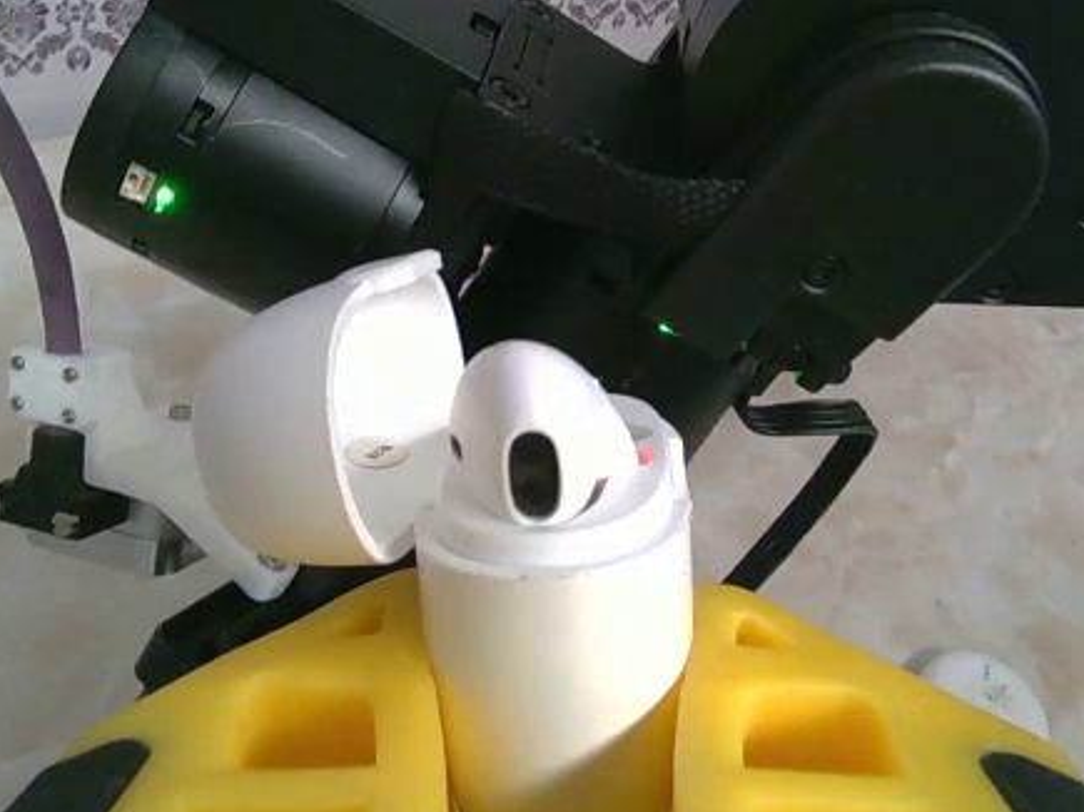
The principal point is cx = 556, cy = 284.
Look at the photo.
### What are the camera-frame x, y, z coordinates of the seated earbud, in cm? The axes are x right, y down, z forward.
(-0.1, 1.1, 6.9)

